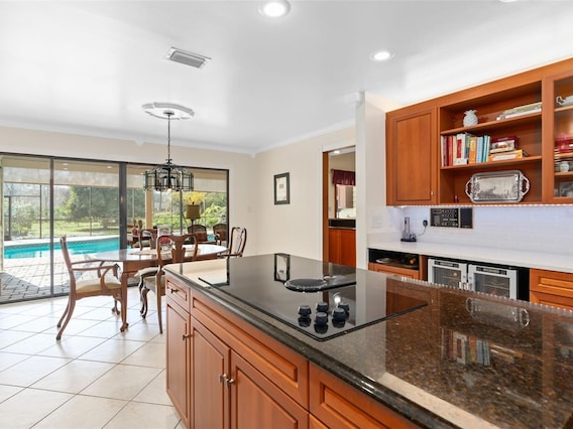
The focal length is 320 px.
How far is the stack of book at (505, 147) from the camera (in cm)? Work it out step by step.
Opposite edges: (487, 158), (526, 153)
Actual span ≈ 33.1 cm
Span in pixels = sqrt((526 - 487)^2 + (158 - 153)^2) = 39 px
Distance = focal length * actual span / span in pixels = 320 * 33.1 / 39 = 271.6 cm
